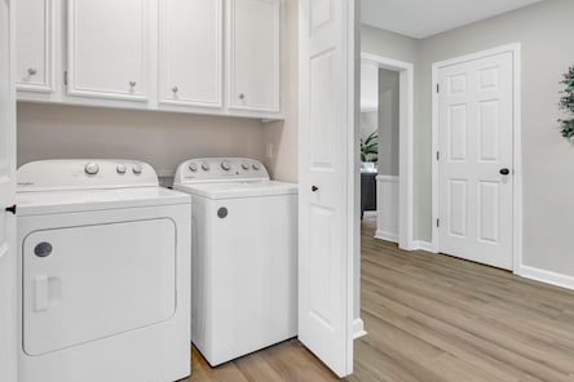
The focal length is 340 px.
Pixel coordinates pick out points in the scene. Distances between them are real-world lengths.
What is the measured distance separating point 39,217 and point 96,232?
8.5 inches

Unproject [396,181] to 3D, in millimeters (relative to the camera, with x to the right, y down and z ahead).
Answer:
(1378, -150, 4472)

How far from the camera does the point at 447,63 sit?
3.82 metres

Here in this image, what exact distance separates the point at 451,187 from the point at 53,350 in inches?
150

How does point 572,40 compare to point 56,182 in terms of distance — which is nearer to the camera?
point 56,182

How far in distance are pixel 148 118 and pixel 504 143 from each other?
330cm

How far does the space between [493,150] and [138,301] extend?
3492mm

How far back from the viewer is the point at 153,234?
1578mm

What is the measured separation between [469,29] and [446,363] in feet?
10.8

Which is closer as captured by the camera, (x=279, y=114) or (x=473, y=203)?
(x=279, y=114)

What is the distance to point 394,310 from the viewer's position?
2.62m

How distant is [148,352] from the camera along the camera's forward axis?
1.63 metres

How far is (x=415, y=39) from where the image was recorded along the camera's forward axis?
4059 millimetres

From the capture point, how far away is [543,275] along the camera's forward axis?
3300 millimetres

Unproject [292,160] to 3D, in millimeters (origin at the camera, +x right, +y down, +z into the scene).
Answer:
(32, -214, 2290)

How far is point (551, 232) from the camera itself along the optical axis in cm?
323

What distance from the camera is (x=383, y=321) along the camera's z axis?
2.44 meters

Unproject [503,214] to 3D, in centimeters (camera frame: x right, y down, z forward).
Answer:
(211, 21, 353)

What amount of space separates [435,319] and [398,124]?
8.24 feet

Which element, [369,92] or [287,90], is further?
[369,92]

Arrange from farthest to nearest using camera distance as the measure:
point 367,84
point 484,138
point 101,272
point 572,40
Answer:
point 367,84, point 484,138, point 572,40, point 101,272

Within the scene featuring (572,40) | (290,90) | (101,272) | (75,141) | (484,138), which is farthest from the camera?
(484,138)

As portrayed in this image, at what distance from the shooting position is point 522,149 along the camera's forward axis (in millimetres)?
3343
